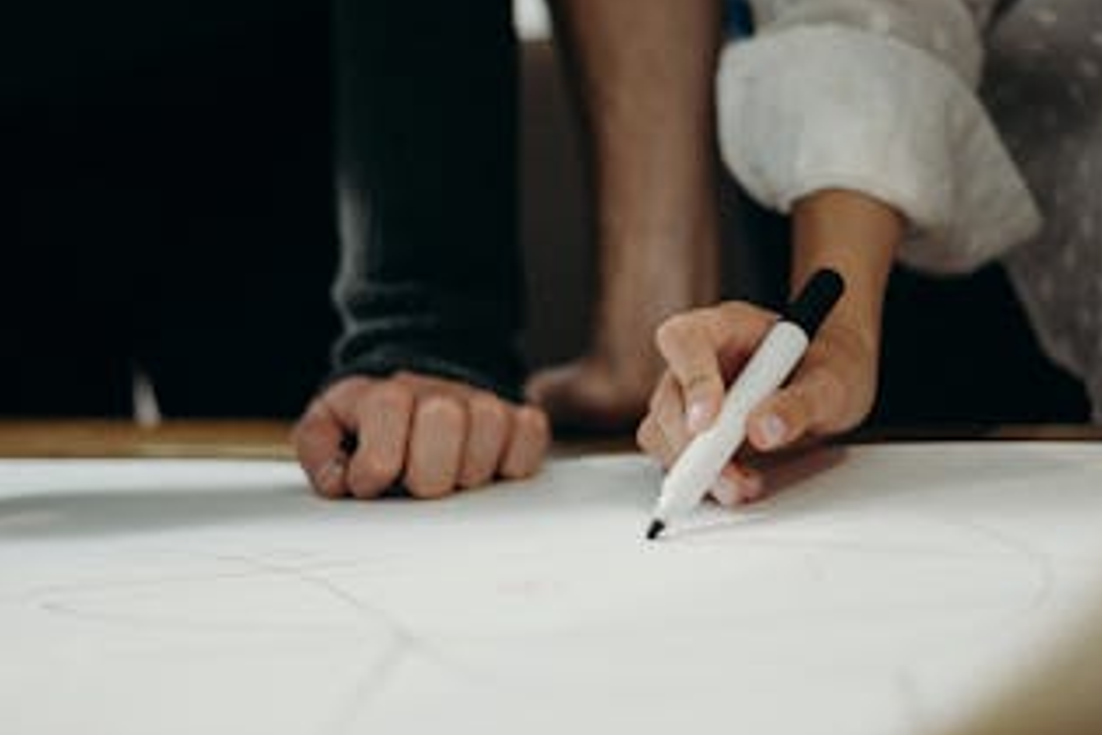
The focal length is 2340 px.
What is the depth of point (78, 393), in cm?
138.8
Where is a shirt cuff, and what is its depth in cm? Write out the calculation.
Location: (872, 138)
Edges: (722, 61), (1037, 225)
Apparent span = √((1037 − 722)² + (225 − 61)²) = 355 px
Real span ≈ 17.0 cm
Depth = focal length × real span / apparent span = 2340 × 17.0 / 355 = 112.1 cm
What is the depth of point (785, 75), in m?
1.13
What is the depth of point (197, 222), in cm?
133.6
